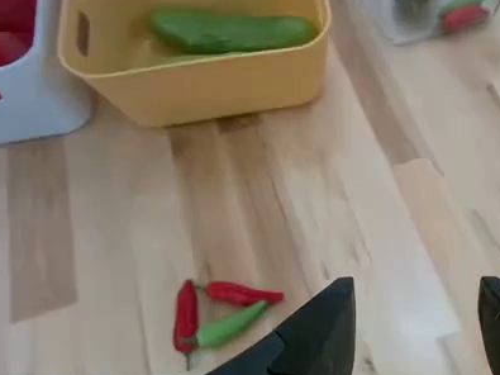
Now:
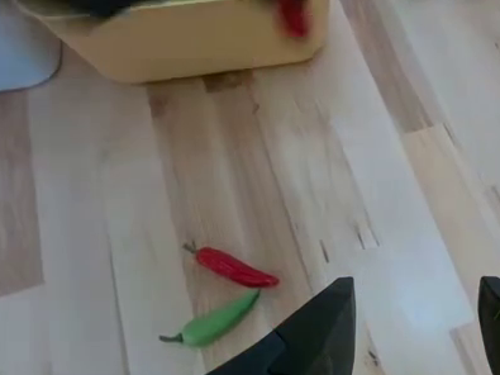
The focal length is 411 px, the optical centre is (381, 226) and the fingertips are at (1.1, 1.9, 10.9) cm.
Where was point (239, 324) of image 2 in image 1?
[247, 334]
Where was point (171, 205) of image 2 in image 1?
[188, 233]
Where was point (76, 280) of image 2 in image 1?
[106, 299]
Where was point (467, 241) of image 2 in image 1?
[452, 258]
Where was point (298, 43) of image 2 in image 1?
[299, 88]
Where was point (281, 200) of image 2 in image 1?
[286, 226]
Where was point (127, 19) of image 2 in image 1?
[156, 75]
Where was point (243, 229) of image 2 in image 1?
[252, 252]
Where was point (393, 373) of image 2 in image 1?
out of view
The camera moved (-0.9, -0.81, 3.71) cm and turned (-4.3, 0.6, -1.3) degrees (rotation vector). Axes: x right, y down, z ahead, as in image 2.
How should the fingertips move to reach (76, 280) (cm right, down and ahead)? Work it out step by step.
Same point in image 1: (106, 299)
Lens distortion: small
With the camera's turn undone = (106, 299) rotated by (4.3, -0.6, 1.3) degrees = (101, 262)
Disparity in x = 101 - 76 = 25 px
Pixels from centre = 101 - 381 = -280 px
Depth = (focal length * move right - pixels from centre * move ahead) / disparity = (411 * (-0.9) - (-280) * 3.71) / 25 = (-369.9 - (-1038.8)) / 25 = 668.9 / 25 = 26.8 cm
Right of the camera: about -20.1 cm
Down from the camera: about 3.5 cm
Offset = (right, down, depth) - fingertips = (-20.1, 3.5, 26.8) - (1.1, 1.9, 10.9) = (-21.2, 1.6, 15.9) cm
Is that point where the fingertips would close? no
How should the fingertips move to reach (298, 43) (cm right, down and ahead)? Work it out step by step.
Same point in image 1: (299, 88)
Lens distortion: small
With the camera's turn undone = (299, 88) rotated by (4.3, -0.6, 1.3) degrees = (296, 50)
Disparity in y = 50 - 43 = 7 px, too small to triangulate
Estimated depth: about 31.2 cm
Right of the camera = (x - centre x) * depth / focal length = (298 - 381) * 31.2 / 411 = -6.3 cm
Down from the camera = (y - centre y) * depth / focal length = (43 - 226) * 31.2 / 411 = -13.9 cm
Offset = (right, down, depth) - fingertips = (-6.3, -13.9, 31.2) - (1.1, 1.9, 10.9) = (-7.4, -15.8, 20.3) cm
Is that point where the fingertips would close? no
